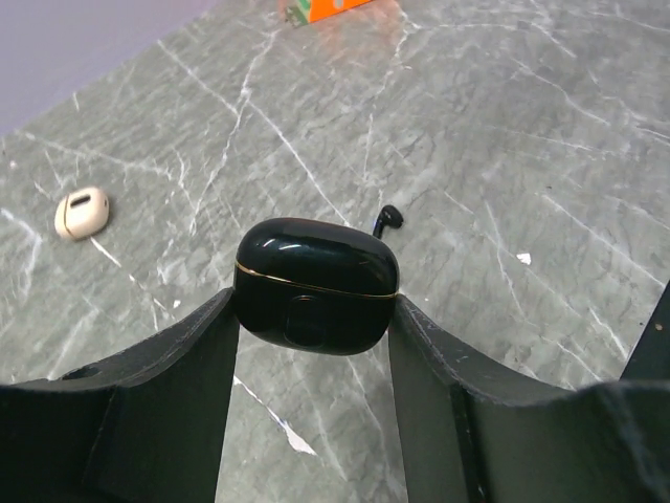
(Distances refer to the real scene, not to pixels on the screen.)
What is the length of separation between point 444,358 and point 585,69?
0.393 meters

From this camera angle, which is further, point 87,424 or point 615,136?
point 615,136

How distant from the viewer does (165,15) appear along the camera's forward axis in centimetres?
62.9

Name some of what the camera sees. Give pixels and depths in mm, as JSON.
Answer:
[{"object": "table", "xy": [503, 136], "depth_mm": 335}, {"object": "closed black charging case", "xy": [314, 275], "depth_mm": 124}]

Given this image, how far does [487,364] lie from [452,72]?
1.281 ft

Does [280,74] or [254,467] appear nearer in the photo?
[254,467]

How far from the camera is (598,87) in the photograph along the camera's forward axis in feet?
1.138

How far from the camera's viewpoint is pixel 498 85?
0.378 meters

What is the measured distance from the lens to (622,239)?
0.255m

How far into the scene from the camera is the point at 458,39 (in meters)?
0.444

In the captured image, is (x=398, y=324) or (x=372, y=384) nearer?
(x=398, y=324)

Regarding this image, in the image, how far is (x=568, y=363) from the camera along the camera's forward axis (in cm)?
21.8

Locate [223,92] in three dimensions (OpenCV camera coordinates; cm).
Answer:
(-13.0, -19.1, 48.3)

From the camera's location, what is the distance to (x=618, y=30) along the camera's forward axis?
1.281ft

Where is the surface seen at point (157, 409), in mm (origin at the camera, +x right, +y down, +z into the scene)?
(-33, 29, 76)

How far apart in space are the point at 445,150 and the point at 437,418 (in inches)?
11.62

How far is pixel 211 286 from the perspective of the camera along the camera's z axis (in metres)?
0.305

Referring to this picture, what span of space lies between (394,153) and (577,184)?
14.1 centimetres
